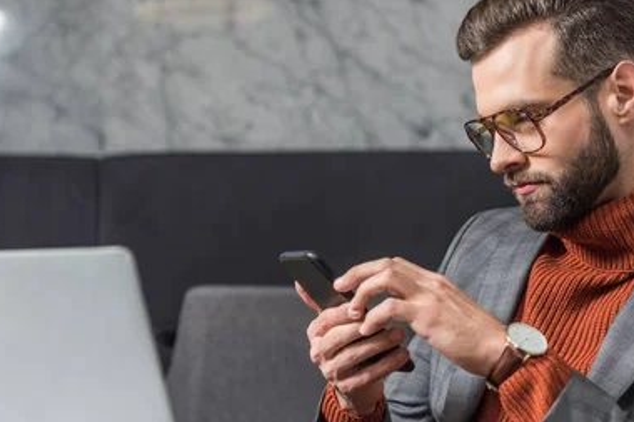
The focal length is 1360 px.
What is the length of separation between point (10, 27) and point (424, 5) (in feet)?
3.51

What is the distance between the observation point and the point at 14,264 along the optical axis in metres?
1.11

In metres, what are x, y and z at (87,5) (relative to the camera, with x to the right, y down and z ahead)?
(-0.60, -0.53, 3.56)

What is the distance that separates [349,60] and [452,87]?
27 cm

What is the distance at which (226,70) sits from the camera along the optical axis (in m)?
3.50

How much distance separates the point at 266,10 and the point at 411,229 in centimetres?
78

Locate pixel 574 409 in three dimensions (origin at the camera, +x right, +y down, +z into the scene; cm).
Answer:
(25, 19, 131)

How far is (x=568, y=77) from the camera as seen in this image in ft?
5.37

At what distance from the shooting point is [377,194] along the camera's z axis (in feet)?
10.1

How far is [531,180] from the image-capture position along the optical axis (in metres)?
1.64

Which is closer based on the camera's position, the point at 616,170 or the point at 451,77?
the point at 616,170

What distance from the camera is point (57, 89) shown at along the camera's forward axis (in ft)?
11.7

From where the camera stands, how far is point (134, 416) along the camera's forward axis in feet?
3.65

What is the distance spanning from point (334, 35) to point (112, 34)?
577 mm

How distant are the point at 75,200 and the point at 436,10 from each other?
3.35 ft

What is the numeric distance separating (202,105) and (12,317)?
239 cm

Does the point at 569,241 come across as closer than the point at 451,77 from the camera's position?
Yes

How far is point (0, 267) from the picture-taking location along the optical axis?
43.9 inches

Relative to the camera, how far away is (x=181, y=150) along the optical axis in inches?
134

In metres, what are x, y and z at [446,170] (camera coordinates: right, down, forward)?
(0.29, -0.09, 3.06)

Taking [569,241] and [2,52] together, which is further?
[2,52]
